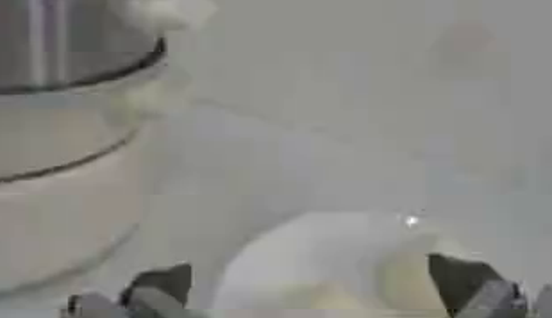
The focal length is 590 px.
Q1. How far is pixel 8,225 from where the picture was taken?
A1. About 15 in.

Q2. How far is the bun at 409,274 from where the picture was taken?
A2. About 19 in.

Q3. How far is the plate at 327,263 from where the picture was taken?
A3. About 20 in.

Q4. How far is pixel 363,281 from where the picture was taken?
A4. About 19 in.

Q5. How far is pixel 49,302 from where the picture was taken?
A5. About 17 in.

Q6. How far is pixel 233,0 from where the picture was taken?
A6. About 28 in.

